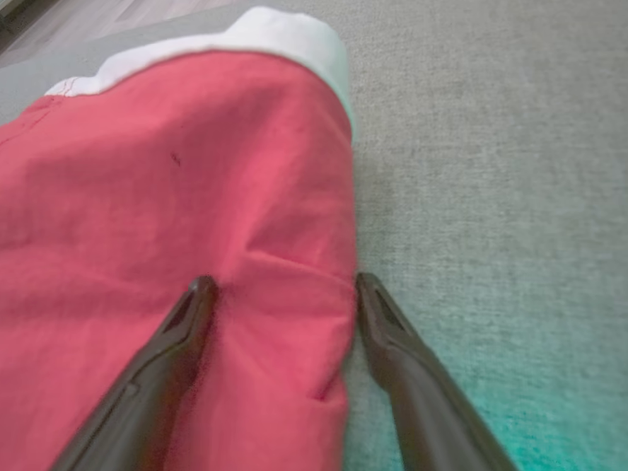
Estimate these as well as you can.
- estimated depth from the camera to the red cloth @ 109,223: 0.09 m.
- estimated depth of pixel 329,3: 0.20 m.
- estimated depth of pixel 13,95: 0.26 m.
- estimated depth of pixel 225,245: 0.09 m.
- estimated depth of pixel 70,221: 0.09 m.
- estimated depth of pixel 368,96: 0.14 m.
